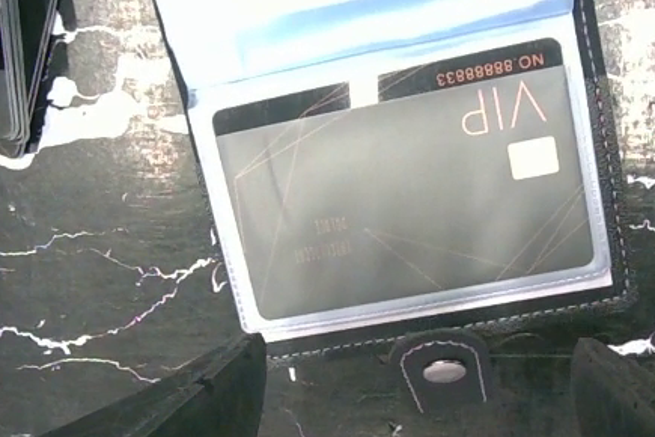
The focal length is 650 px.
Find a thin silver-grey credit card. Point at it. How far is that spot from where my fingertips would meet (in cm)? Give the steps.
Where the fingertips would meet: at (414, 352), depth ≈ 14.9 cm
Thin silver-grey credit card: at (402, 177), depth ≈ 15.7 cm
Ahead = object depth - fingertip depth = 15.7 - 14.9 = 0.8 cm
Right of the fingertips ≈ -0.3 cm
Down from the fingertips ≈ -4.1 cm
Total distance = sqrt(ahead^2 + right^2 + down^2) = sqrt(0.8^2 + (-0.3)^2 + (-4.1)^2) = 4.2 cm
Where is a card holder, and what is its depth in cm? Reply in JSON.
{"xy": [402, 125], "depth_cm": 15.4}
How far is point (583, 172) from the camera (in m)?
0.153
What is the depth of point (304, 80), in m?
0.154
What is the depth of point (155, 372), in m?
0.185
